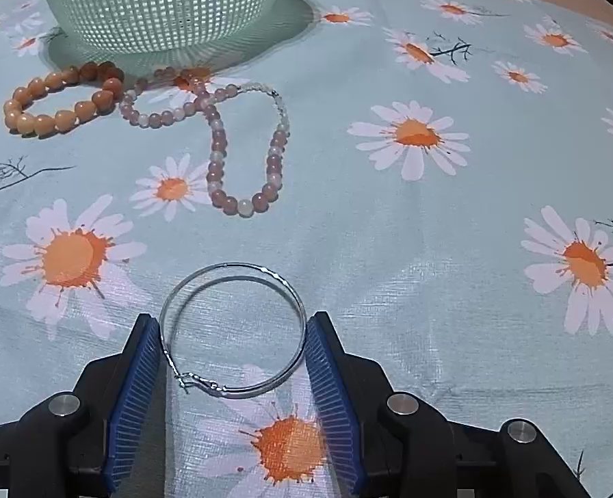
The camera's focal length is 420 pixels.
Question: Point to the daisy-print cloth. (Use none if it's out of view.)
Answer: 468,211

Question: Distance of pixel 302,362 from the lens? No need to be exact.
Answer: 12 centimetres

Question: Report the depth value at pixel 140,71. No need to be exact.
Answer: 23 centimetres

